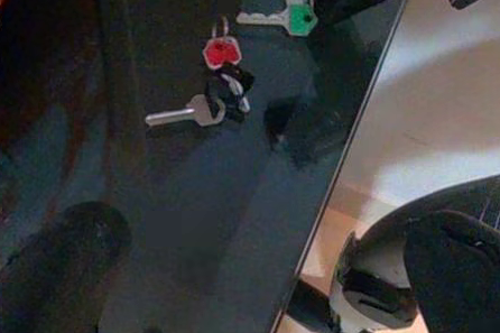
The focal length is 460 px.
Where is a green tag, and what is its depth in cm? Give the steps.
Pixel: (303, 19)
Edge pixels: (290, 19), (318, 20)
Size in pixels = sqrt((318 - 290)^2 + (20 - 19)^2) = 28 px
Physical size ≈ 1.9 cm
Distance from the camera = focal length * physical size / size in pixels = 460 * 1.9 / 28 = 31.2 cm
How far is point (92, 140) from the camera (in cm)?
25.1
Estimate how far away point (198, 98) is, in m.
0.266
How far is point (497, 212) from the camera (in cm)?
36.4
